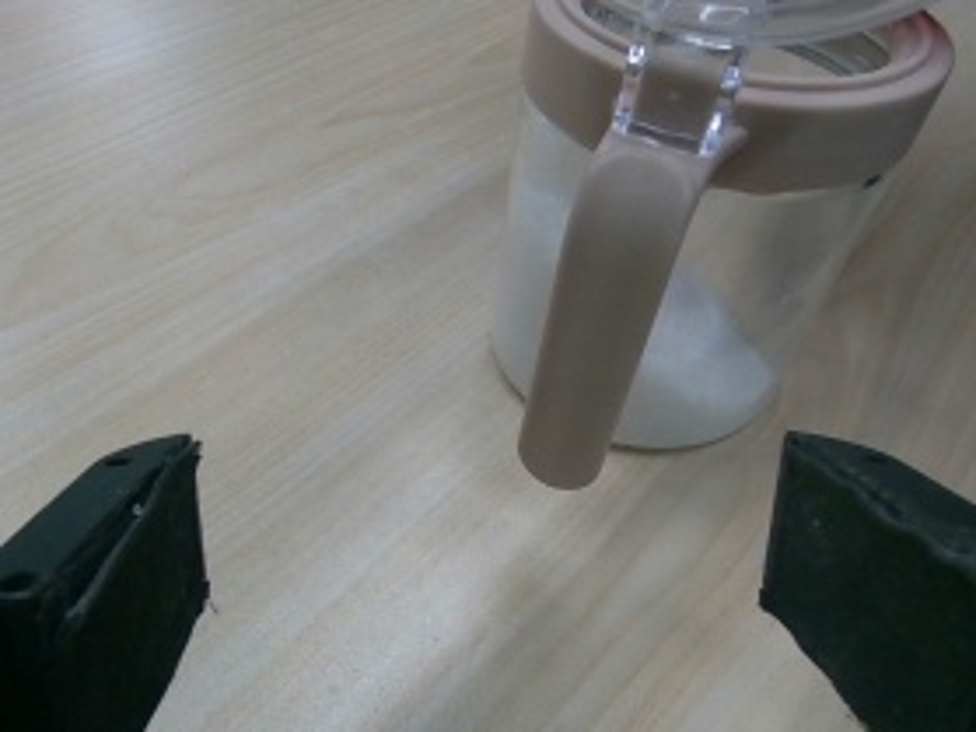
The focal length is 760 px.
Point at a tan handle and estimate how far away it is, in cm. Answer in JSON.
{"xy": [645, 180], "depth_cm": 11.3}
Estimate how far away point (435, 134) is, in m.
0.292
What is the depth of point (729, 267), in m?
0.149
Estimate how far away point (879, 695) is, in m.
0.076
